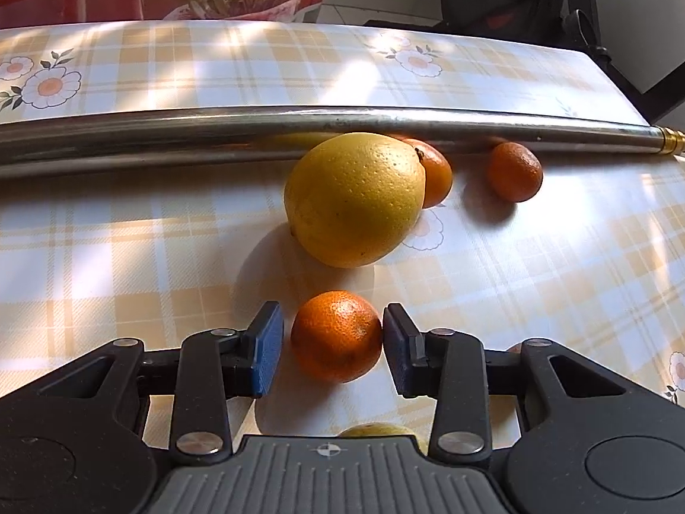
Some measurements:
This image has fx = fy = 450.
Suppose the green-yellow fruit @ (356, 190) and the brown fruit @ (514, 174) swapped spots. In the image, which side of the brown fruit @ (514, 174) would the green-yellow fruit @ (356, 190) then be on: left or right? right
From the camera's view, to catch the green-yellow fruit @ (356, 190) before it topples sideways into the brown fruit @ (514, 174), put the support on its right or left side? right
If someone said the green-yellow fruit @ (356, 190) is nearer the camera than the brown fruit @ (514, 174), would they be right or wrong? right
